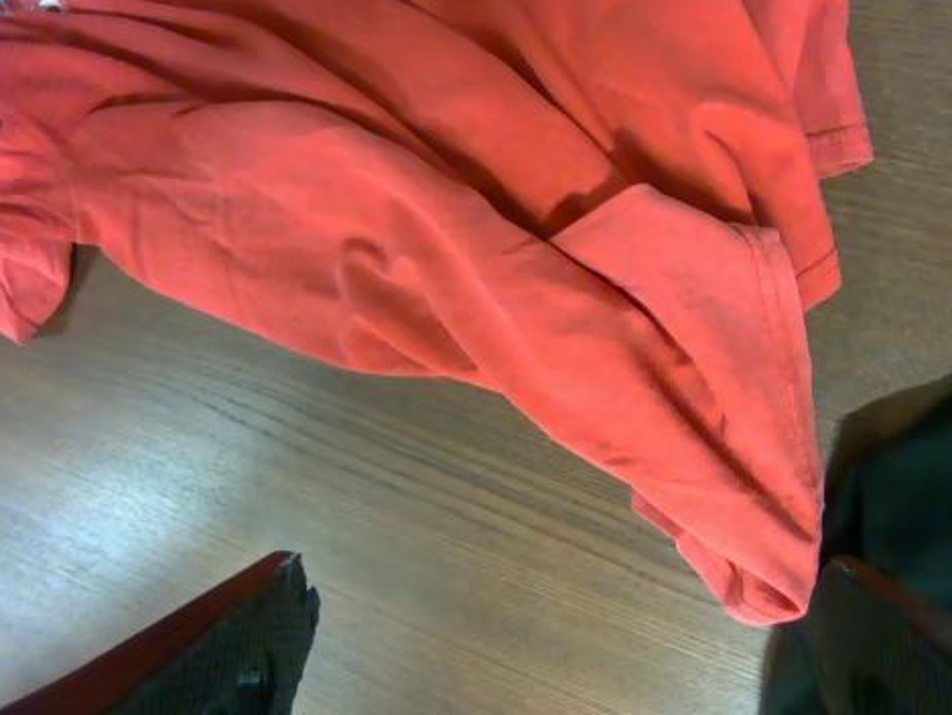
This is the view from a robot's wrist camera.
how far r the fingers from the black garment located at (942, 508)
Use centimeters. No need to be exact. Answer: Roughly 23 centimeters
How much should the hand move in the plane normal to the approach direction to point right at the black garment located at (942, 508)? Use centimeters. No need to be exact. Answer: Right by 15 centimeters, then down by 9 centimeters
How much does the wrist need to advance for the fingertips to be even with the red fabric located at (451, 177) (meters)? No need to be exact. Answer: Roughly 0.21 meters
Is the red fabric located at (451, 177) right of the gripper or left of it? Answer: Left
